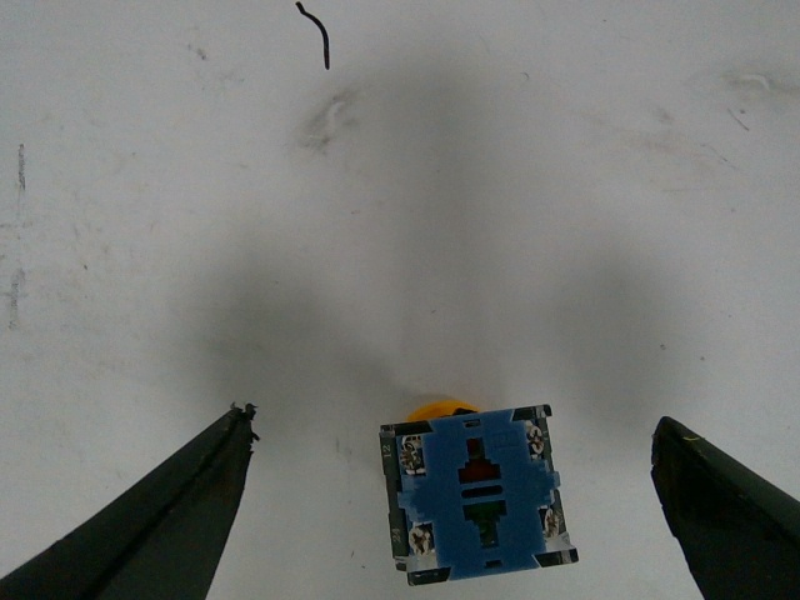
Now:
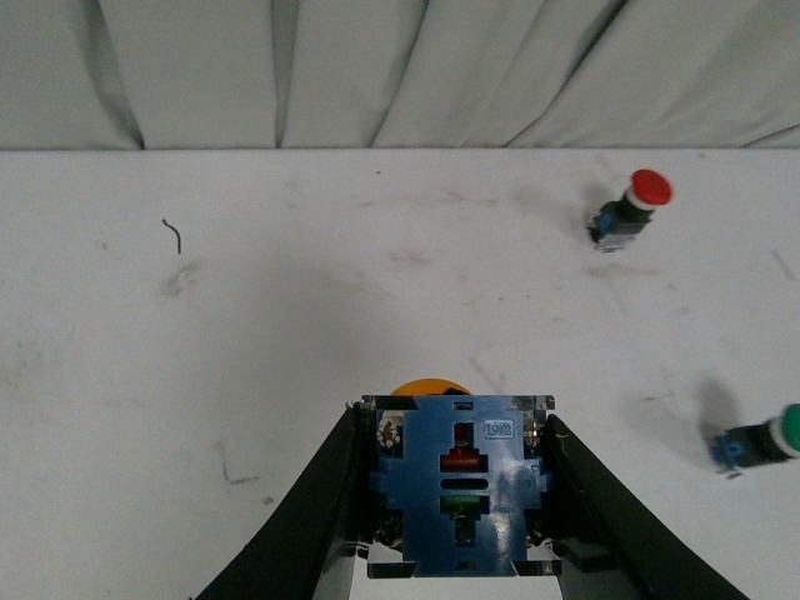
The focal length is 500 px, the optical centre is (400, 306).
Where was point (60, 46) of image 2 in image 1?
out of view
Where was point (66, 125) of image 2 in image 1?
out of view
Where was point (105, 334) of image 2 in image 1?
[207, 218]
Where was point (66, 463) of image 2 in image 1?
[153, 447]
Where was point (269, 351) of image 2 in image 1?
[491, 266]
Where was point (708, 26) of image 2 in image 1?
out of view
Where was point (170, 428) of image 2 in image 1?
[317, 401]
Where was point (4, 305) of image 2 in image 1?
[52, 160]
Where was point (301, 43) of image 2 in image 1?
out of view
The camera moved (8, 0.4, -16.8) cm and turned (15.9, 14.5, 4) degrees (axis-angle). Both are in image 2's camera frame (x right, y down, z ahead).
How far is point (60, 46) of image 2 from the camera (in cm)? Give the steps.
Match in image 1: out of view, so can't triangulate
Estimated depth ≈ 30.6 cm
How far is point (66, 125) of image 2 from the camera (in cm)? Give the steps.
Match in image 1: out of view, so can't triangulate
Estimated depth ≈ 36.7 cm
